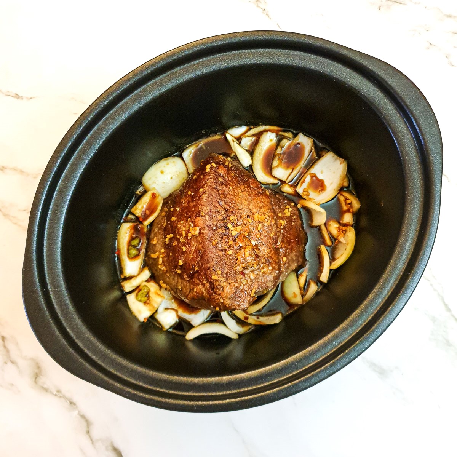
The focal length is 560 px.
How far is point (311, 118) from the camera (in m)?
0.490
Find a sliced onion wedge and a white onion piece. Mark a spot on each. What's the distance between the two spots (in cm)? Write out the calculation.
Sliced onion wedge: at (210, 330), depth ≈ 48.6 cm
White onion piece: at (127, 247), depth ≈ 50.3 cm
Offset in the image plane ≈ 10.3 cm
Depth offset = 50.3 − 48.6 = 1.7 cm
Straight-line distance = √(offset in the image plane² + depth offset²) = √(10.3² + 1.7²) = 10.4 cm
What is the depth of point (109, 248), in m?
0.502
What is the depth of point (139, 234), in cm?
50.9
